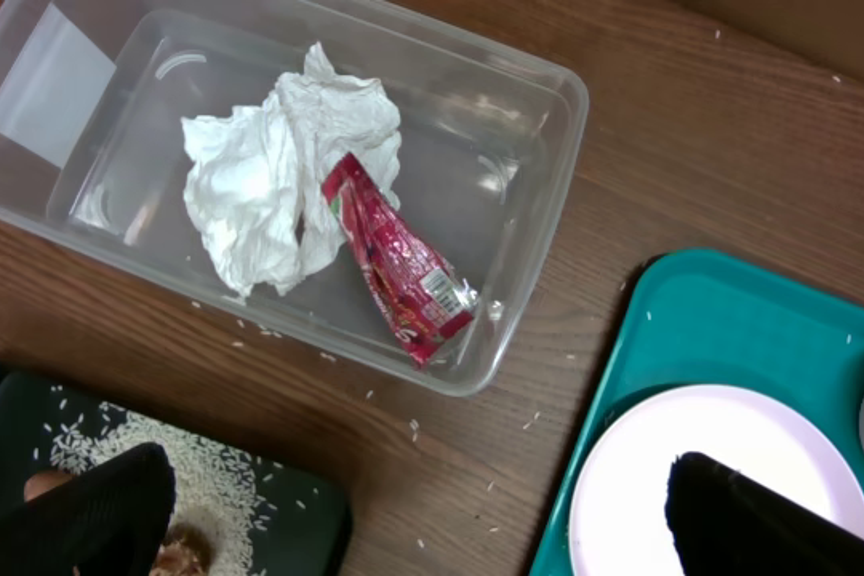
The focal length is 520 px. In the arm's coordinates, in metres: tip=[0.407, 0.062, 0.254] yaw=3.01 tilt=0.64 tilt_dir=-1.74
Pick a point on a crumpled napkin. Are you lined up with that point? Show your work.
Crumpled napkin: at (285, 184)
Going straight down, the gripper lands at: (410, 411)
Error right in the image ≈ -0.086 m
Error up in the image ≈ 0.149 m
Image right, in the arm's axes = (cos(yaw), sin(yaw)) = (cos(3.01), sin(3.01)) = (-0.991, 0.131)
Image up, in the arm's axes = (-sin(yaw), cos(yaw)) = (-0.131, -0.991)
Move = error right * image right + error up * image up = -0.086 * (-0.991, 0.131) + 0.149 * (-0.131, -0.991) = (0.066, -0.159) m
New position = tip + move = (0.407, 0.062) + (0.066, -0.159) = (0.473, -0.097) m
Distance to move = sqrt(0.066^2 + (-0.159)^2) = 0.172 m
Lined up (within 0.02 m)? 0.172 >= 0.02, so no
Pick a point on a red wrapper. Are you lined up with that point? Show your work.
Red wrapper: at (397, 272)
Going straight down, the gripper lands at: (410, 411)
Error right in the image ≈ -0.010 m
Error up in the image ≈ 0.088 m
Image right, in the arm's axes = (cos(yaw), sin(yaw)) = (cos(3.01), sin(3.01)) = (-0.991, 0.131)
Image up, in the arm's axes = (-sin(yaw), cos(yaw)) = (-0.131, -0.991)
Move = error right * image right + error up * image up = -0.010 * (-0.991, 0.131) + 0.088 * (-0.131, -0.991) = (-0.002, -0.089) m
New position = tip + move = (0.407, 0.062) + (-0.002, -0.089) = (0.405, -0.027) m
Distance to move = sqrt((-0.002)^2 + (-0.089)^2) = 0.089 m
Lined up (within 0.02 m)? 0.089 >= 0.02, so no
